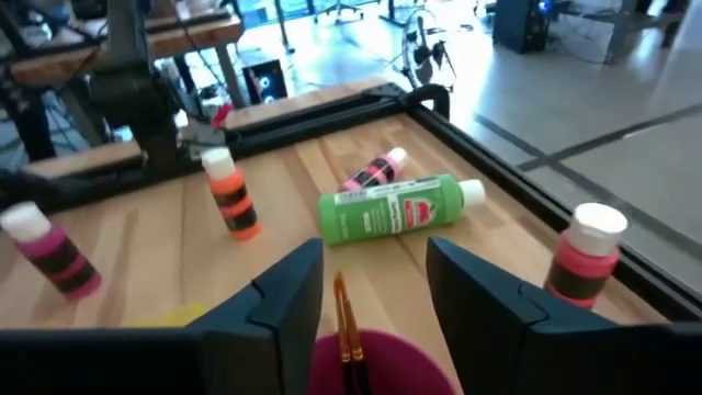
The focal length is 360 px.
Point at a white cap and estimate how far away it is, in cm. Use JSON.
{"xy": [598, 224], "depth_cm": 21.1}
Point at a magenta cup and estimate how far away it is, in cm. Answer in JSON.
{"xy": [406, 373], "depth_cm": 13.7}
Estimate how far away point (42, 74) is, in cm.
118.9
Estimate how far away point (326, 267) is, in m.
0.34
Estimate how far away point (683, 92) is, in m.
2.15
